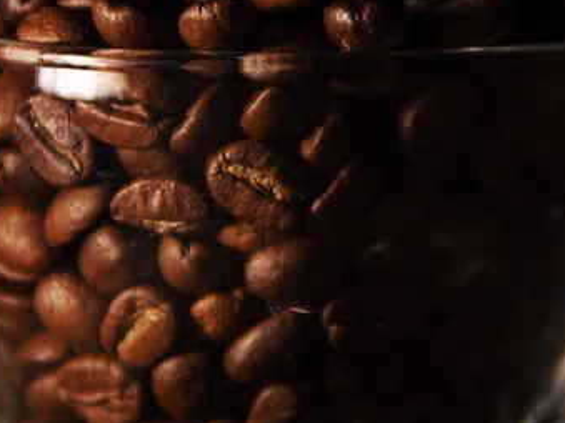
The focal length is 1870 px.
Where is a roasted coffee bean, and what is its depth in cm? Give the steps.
Pixel: (162, 205)
Edges: (110, 202), (212, 209)
Apparent span = sqrt((212 - 110)**2 + (209 - 202)**2) = 102 px
Actual span ~ 1.1 cm
Distance = focal length * actual span / apparent span = 1870 * 1.1 / 102 = 20.2 cm
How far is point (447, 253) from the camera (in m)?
0.204
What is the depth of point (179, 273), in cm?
19.8
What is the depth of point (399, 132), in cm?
19.9
